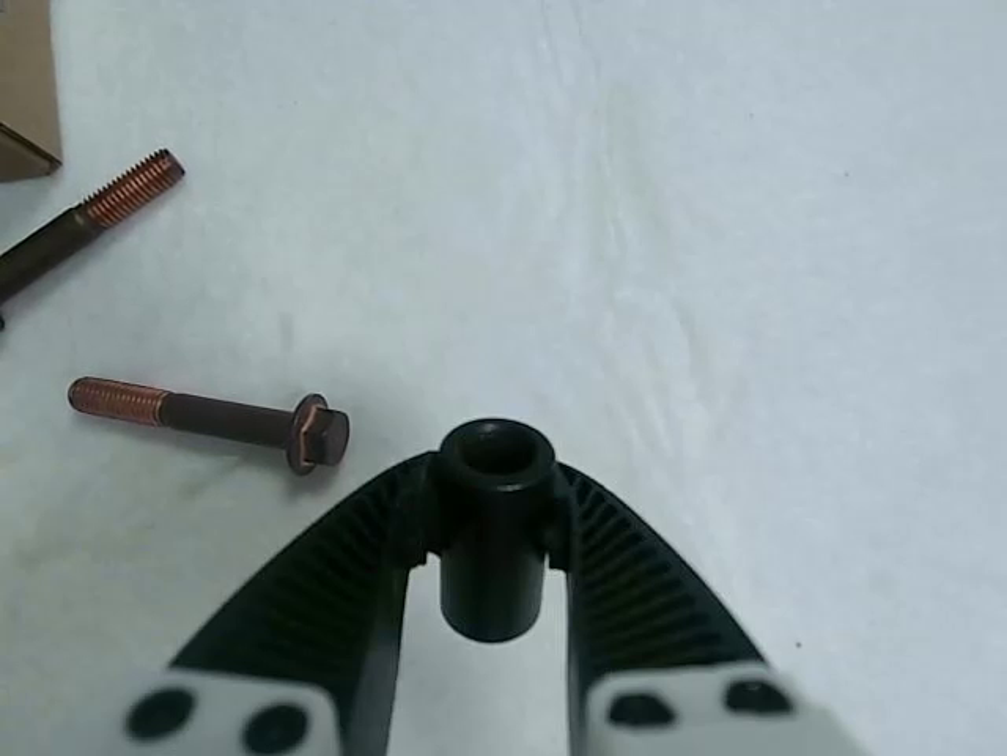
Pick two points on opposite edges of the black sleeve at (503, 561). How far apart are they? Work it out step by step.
Physical size ~ 4.3 cm
Opposite edges: (502, 642), (506, 421)
Size in pixels = sqrt((506 - 502)**2 + (642 - 421)**2) = 221 px
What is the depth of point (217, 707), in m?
0.074
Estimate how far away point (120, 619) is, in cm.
18.3
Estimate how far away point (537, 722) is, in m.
0.175
